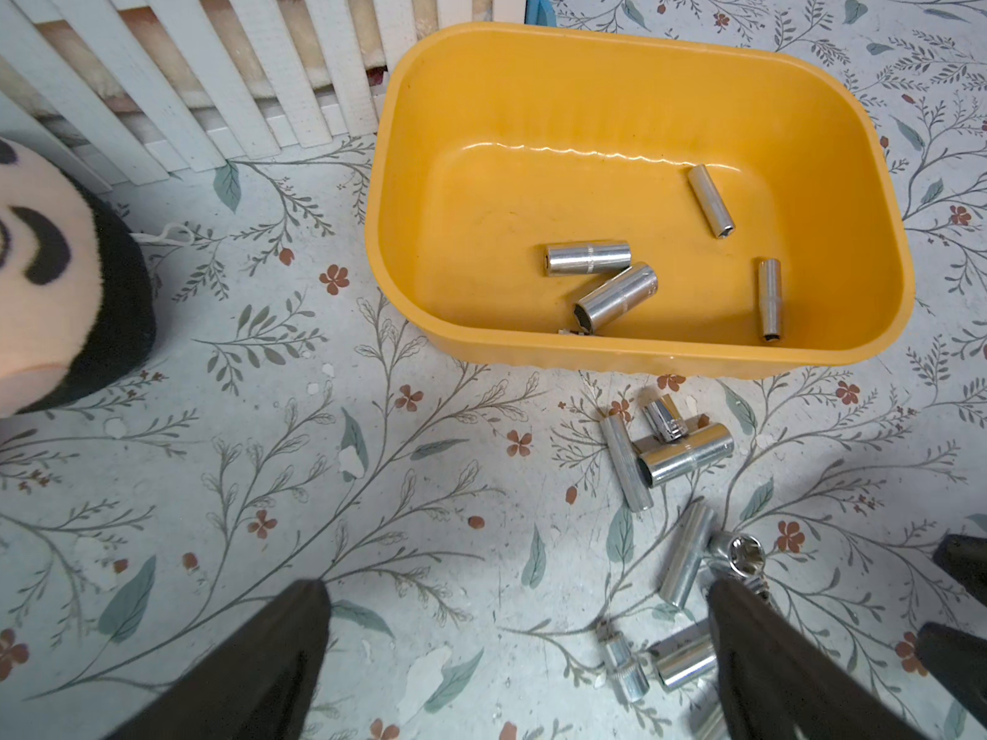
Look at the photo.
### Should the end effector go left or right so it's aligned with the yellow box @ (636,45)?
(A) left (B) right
(B)

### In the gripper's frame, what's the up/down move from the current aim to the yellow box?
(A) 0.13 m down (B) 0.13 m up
(B)

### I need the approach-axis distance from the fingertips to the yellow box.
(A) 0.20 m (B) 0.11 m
(A)

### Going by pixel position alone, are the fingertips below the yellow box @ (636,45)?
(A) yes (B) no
(A)

